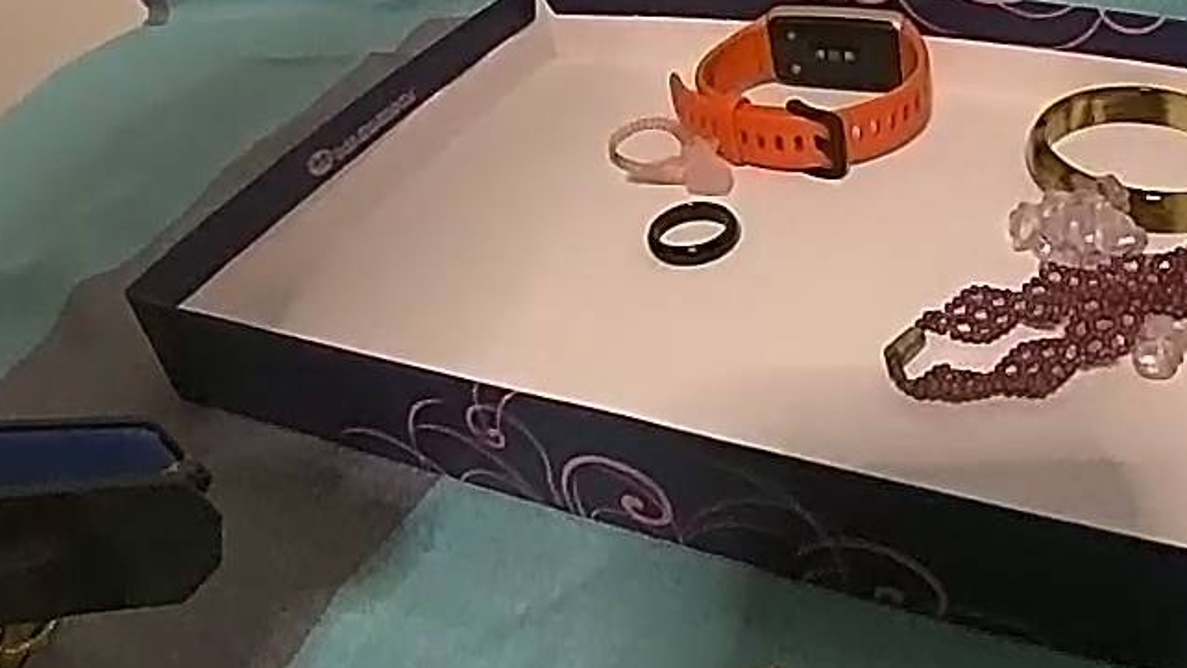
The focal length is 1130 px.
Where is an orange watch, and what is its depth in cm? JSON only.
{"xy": [788, 50], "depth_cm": 32.0}
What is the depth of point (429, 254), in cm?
28.6
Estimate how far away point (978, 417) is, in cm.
21.8
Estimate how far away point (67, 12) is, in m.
0.65
